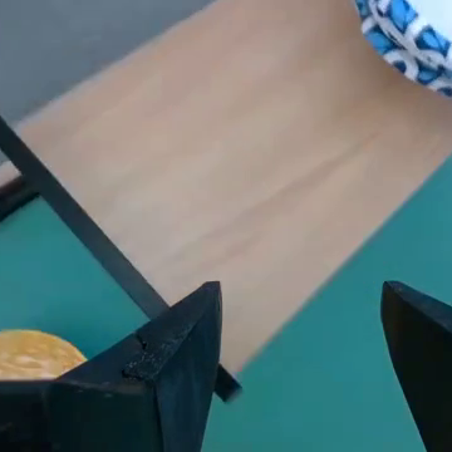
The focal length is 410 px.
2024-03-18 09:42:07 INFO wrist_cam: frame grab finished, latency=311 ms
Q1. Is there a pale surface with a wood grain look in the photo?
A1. Yes, there is.

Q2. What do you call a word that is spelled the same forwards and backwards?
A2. A palindrome

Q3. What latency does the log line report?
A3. The log line reports a latency of 311 ms.

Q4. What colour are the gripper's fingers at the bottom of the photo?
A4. Black

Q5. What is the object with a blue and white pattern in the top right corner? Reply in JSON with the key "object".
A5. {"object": "bowl"}

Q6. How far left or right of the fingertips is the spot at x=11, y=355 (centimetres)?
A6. left: 21 centimetres

